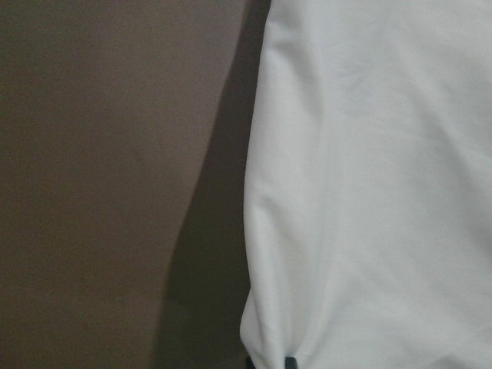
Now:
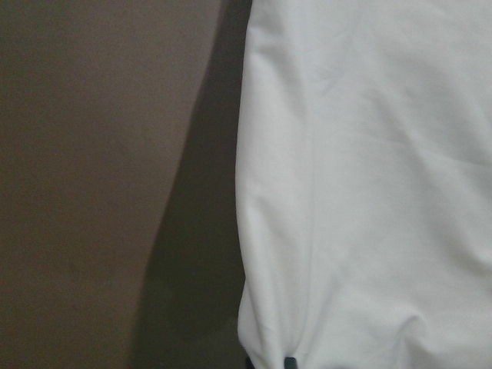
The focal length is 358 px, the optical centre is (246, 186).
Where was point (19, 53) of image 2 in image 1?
[30, 55]
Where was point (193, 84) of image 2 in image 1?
[213, 87]
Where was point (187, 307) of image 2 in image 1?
[206, 326]
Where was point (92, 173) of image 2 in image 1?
[106, 182]
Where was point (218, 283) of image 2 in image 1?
[240, 301]
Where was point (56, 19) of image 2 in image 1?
[69, 19]
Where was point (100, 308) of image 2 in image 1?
[113, 327]
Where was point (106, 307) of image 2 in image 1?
[119, 326]
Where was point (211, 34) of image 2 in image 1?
[231, 33]
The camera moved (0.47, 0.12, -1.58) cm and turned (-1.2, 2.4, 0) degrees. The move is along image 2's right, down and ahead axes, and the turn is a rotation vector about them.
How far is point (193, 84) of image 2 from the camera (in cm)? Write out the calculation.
Same point in image 1: (213, 87)
Lens distortion: small
Without the rotation = (213, 87) rotated by (1.2, -2.4, 0) degrees = (198, 78)
Disparity in y = 78 - 84 = -6 px, too small to triangulate
Depth by eye ≈ 20.6 cm
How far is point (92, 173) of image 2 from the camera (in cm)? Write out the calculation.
Same point in image 1: (106, 182)
Lens distortion: small
Without the rotation = (106, 182) rotated by (1.2, -2.4, 0) degrees = (88, 174)
Disparity in x = 88 - 92 = -4 px, too small to triangulate
Depth by eye ≈ 19.5 cm
